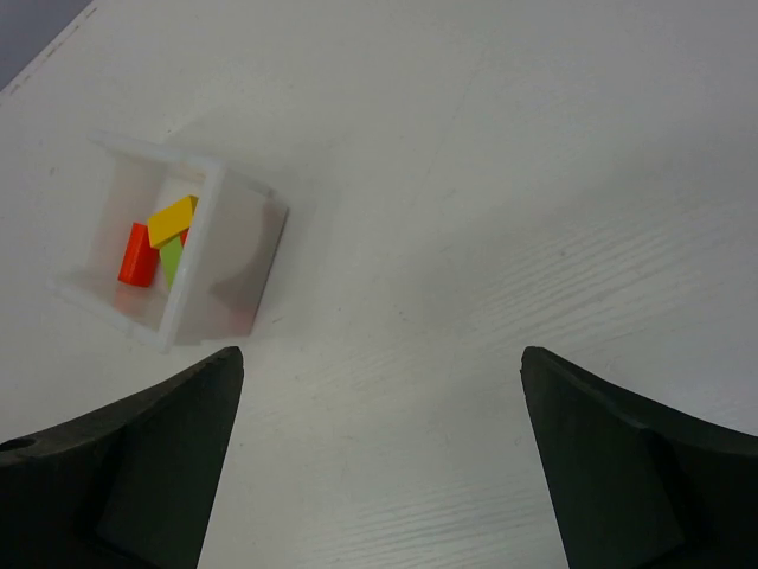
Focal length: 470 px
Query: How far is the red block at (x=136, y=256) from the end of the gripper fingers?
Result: around 0.30 m
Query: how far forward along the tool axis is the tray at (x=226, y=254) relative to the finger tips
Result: around 0.13 m
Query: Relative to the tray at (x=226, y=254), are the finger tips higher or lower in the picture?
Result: lower
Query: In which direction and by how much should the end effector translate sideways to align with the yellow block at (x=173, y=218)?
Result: 0.16 m to the left
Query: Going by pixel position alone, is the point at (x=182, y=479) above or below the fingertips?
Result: below
